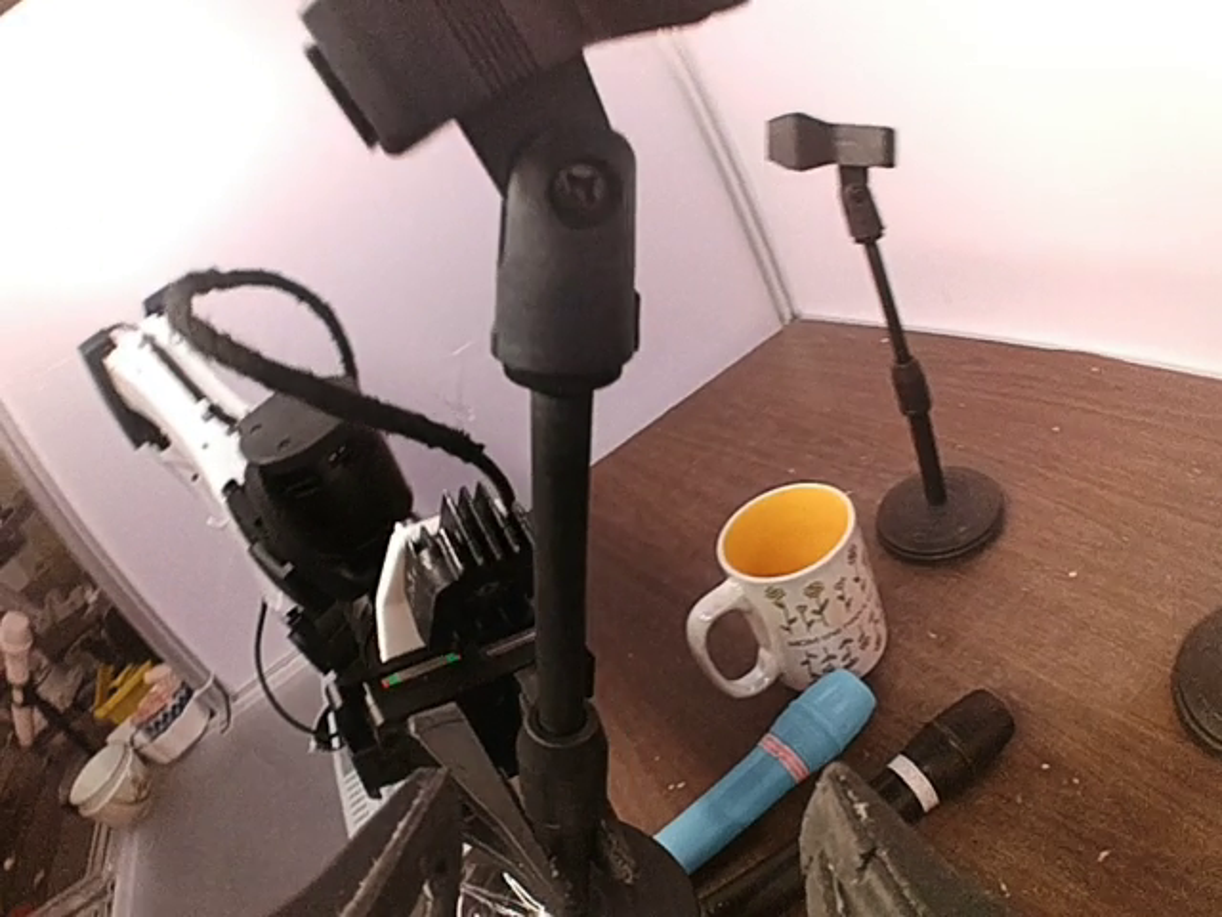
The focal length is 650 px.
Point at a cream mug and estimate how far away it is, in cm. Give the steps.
Position in the image: (791, 549)
Edge pixels: (689, 612), (869, 570)
Apparent span = sqrt((869 - 689)^2 + (612 - 570)^2) = 185 px
Actual span: about 11.3 cm
Distance = focal length * actual span / apparent span = 650 * 11.3 / 185 = 39.7 cm
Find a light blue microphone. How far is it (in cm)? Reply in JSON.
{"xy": [816, 726], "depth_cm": 34.7}
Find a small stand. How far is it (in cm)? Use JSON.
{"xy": [940, 514], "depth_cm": 46.2}
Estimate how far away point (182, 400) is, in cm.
33.2
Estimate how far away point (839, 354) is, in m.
0.80
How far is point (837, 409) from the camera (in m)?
0.69
